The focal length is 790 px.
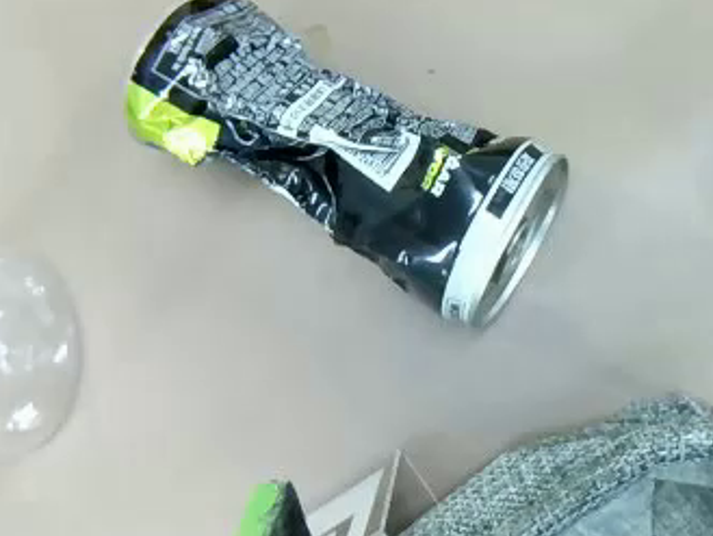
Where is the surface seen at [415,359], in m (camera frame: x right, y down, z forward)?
(0.018, 0.029, 0.247)

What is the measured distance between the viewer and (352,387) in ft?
0.831

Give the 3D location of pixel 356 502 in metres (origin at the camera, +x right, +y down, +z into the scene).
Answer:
(-0.001, 0.070, 0.228)

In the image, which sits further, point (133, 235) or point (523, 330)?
point (133, 235)

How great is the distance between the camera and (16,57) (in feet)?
1.036

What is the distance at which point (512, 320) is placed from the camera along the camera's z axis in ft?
0.783

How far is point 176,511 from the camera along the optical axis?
0.270 meters

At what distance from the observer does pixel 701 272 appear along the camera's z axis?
222 millimetres

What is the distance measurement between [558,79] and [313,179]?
87 millimetres

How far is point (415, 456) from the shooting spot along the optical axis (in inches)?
9.64

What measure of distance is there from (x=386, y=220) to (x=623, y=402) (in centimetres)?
9.3

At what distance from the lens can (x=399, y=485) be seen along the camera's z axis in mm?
244

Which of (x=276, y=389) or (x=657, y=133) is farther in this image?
(x=276, y=389)

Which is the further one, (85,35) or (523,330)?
(85,35)

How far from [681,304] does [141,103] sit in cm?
17.3

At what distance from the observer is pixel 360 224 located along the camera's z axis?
0.208 m

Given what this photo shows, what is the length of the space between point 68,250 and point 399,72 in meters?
0.144
